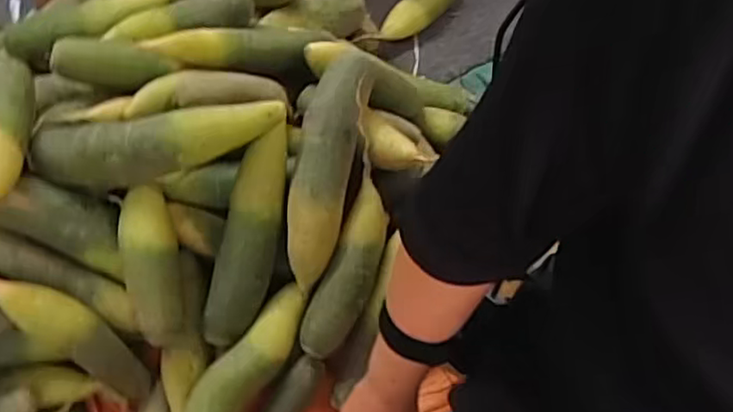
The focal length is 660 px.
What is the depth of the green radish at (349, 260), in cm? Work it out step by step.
Opposite edges: (380, 195), (310, 358)
True size ≈ 20.2 cm
Apparent size = √((380 − 310)² + (358 − 195)²) = 177 px
Depth = focal length × true size / apparent size = 660 × 20.2 / 177 = 75.3 cm
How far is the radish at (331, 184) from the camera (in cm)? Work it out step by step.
Opposite edges: (349, 47), (298, 284)
True size ≈ 26.9 cm
Apparent size = √((349 − 298)² + (284 − 47)²) = 242 px
Depth = focal length × true size / apparent size = 660 × 26.9 / 242 = 73.4 cm
